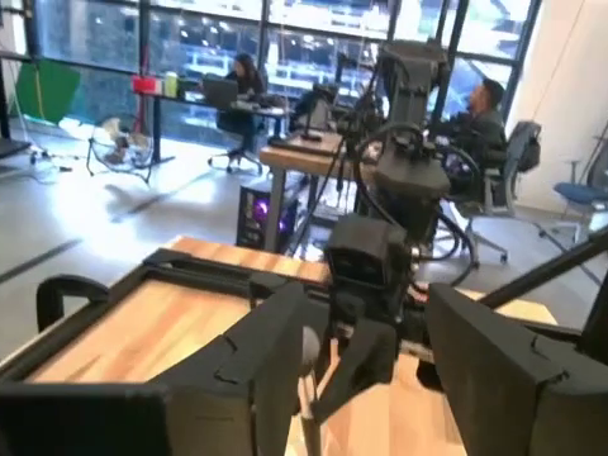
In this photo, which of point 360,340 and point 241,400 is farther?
point 360,340

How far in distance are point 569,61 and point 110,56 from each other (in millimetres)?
4726

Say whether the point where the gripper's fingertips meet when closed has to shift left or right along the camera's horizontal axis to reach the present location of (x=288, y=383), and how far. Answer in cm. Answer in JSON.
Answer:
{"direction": "left", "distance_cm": 2.1}

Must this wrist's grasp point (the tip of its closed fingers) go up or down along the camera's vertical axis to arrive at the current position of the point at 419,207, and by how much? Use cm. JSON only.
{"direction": "up", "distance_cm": 3.8}

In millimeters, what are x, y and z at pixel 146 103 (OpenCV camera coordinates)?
(-1655, -1315, 4435)

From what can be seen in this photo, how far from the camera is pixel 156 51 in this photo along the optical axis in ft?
15.164

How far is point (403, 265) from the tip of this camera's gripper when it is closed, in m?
0.206

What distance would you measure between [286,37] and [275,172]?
114.38 inches

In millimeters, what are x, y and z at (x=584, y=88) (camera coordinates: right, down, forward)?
(2586, -1292, 3596)

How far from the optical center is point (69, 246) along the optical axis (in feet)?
8.759

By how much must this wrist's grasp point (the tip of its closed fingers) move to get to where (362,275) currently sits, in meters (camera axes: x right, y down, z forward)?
(0.027, 0.016, 0.198)

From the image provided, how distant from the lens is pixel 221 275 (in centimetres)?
72.1

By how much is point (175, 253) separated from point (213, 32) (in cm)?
431.0

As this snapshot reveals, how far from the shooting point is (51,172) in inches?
157.14

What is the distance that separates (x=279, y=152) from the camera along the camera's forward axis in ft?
6.247

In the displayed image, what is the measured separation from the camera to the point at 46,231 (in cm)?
282.6

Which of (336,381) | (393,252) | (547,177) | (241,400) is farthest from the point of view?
(547,177)

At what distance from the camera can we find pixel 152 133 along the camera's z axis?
4397mm

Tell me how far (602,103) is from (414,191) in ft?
14.273

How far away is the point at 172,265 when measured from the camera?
73.1 centimetres

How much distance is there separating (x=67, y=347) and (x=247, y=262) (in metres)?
0.339

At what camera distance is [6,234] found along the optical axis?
8.860 feet

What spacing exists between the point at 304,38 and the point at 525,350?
4.599m

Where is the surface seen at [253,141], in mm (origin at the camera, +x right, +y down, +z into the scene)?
(-518, -911, 4366)

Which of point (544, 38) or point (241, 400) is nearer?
point (241, 400)

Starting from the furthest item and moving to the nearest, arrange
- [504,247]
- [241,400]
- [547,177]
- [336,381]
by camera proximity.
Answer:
[547,177] → [504,247] → [336,381] → [241,400]

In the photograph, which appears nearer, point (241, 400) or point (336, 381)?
point (241, 400)
